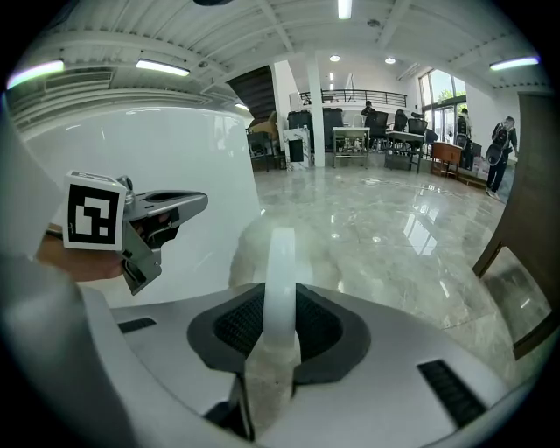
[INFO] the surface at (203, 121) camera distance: 28.7 cm
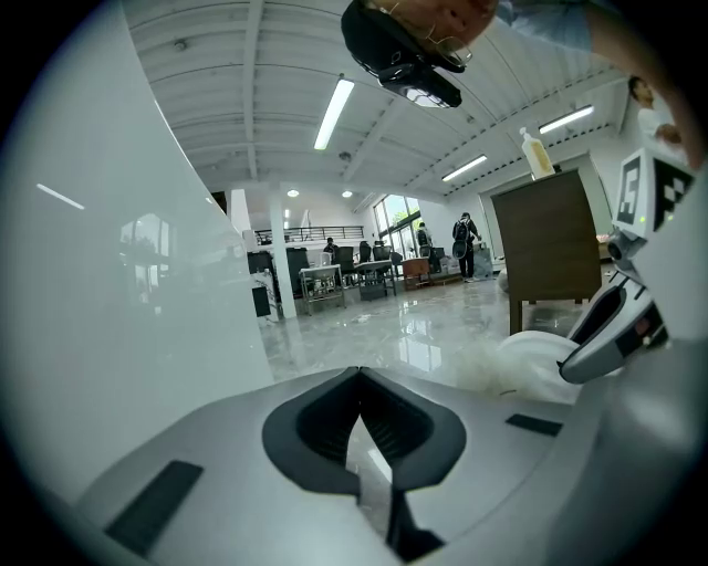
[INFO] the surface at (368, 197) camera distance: 535.3 cm
